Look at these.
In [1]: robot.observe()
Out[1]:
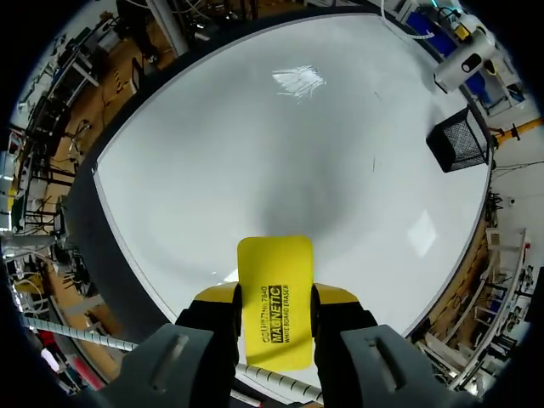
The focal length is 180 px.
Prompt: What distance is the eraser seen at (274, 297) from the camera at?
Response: ~0.099 m

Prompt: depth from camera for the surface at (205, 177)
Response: ~0.196 m

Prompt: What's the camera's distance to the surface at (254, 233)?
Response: ~0.193 m

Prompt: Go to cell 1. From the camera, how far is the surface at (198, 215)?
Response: ~0.194 m

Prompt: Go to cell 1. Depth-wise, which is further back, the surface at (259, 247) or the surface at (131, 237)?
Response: The surface at (131, 237)

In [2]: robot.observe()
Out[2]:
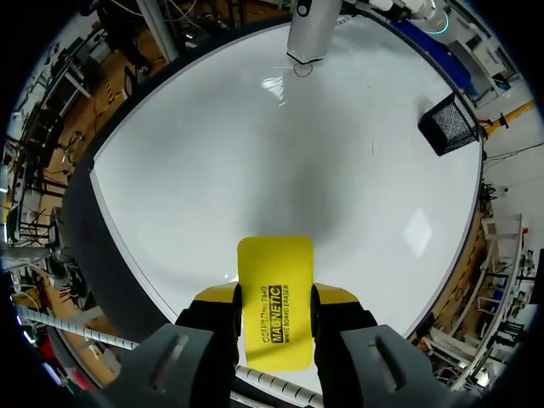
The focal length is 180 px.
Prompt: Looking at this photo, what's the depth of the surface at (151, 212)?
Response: ~0.182 m

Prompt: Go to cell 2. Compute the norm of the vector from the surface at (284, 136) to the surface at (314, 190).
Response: ~0.073 m

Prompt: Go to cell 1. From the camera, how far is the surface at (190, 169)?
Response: ~0.196 m

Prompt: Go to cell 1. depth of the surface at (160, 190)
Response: ~0.195 m

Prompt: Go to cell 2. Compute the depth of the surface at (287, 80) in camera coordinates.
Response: ~0.211 m

